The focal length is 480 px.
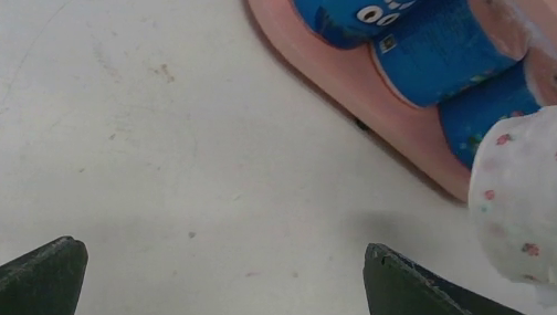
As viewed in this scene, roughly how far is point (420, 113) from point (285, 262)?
243 mm

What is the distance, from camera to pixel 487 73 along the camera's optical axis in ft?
1.511

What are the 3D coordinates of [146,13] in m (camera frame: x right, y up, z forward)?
(-0.104, 0.112, 0.377)

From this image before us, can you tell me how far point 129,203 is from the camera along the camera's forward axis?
0.308 meters

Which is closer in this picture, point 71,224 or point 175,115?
point 71,224

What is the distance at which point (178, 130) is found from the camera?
1.162 ft

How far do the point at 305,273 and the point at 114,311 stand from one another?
159 millimetres

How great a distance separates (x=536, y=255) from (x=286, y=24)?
0.899ft

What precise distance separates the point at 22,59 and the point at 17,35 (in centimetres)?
1.7

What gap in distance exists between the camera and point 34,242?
0.262 metres

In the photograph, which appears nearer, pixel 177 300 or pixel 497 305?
pixel 497 305

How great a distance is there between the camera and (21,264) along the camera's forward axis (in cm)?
10.8

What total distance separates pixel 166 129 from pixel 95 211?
0.278ft

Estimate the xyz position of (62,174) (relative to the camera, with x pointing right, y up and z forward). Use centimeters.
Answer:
(-13.5, -1.0, 28.7)

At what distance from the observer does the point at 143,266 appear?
0.297 meters

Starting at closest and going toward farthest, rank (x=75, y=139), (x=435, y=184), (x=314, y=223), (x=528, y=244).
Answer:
(x=528, y=244)
(x=75, y=139)
(x=314, y=223)
(x=435, y=184)

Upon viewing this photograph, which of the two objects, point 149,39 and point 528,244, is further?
point 149,39

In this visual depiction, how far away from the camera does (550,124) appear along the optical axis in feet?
0.928

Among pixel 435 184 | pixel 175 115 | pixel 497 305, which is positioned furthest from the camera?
pixel 435 184

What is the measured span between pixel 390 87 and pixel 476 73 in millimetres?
79

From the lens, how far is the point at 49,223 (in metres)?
0.271

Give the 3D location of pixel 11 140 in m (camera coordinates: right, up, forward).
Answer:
(-0.160, 0.010, 0.276)

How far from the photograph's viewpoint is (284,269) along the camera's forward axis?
36.9cm
